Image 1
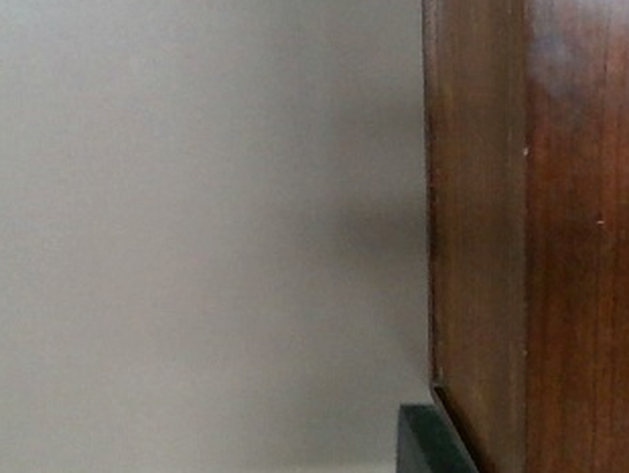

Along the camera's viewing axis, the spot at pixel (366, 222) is 623 mm out.
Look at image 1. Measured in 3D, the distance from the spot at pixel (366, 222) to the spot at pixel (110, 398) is 252 mm.
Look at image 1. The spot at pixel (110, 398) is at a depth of 644 mm.
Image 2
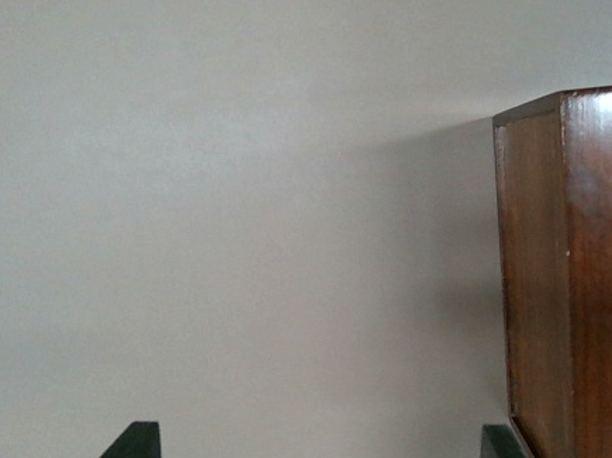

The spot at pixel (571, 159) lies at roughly 365 mm from the camera.
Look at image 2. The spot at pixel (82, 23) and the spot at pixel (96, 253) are 251 mm apart.
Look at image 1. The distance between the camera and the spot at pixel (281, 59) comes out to 584 mm.
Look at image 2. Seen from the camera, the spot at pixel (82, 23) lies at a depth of 612 mm.
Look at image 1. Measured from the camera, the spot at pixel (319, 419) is 663 mm away.
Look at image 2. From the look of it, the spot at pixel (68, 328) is 655 mm from the camera.
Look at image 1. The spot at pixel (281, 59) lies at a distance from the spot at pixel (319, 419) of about 292 mm.
